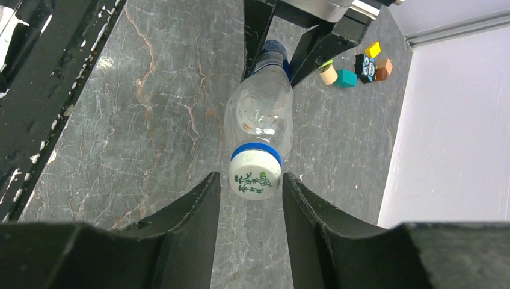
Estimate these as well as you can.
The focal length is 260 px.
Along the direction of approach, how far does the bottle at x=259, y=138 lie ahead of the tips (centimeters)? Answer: approximately 2.4 cm
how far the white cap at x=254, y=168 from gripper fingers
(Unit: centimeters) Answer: approximately 0.9 cm
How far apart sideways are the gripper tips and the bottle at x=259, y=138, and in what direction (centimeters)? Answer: 0.5 cm to the right
